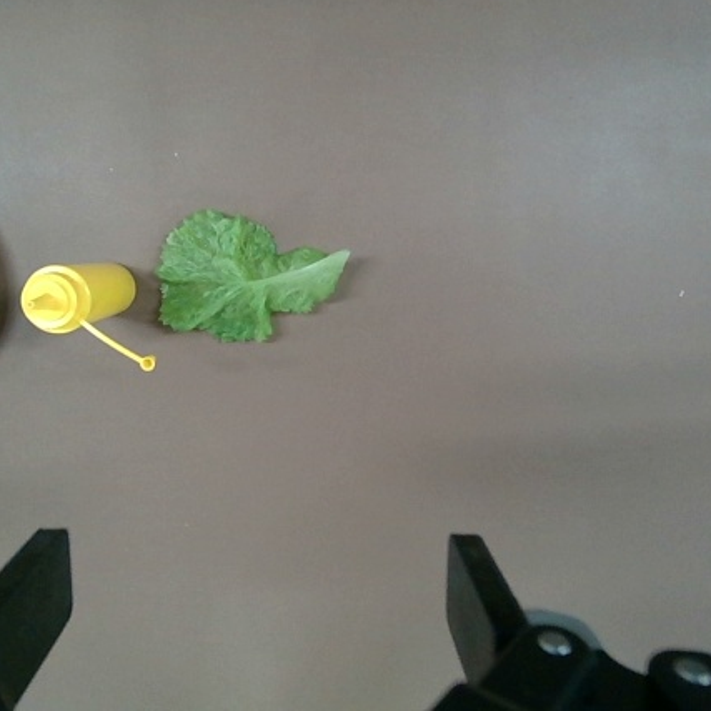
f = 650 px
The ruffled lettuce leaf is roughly 5.7 inches across.
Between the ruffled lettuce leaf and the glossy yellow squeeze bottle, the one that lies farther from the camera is the ruffled lettuce leaf.
